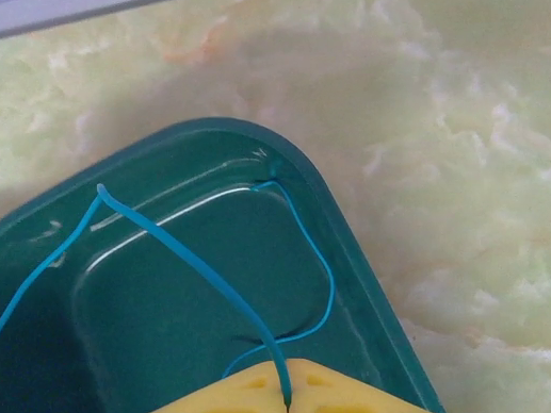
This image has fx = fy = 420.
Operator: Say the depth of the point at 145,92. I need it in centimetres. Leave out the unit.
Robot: 24.0
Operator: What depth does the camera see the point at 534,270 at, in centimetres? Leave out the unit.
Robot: 19.2
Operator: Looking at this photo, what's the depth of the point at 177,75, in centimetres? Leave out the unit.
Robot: 23.8
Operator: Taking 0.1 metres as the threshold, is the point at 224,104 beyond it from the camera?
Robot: Yes.
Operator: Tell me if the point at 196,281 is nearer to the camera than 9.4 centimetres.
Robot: No.
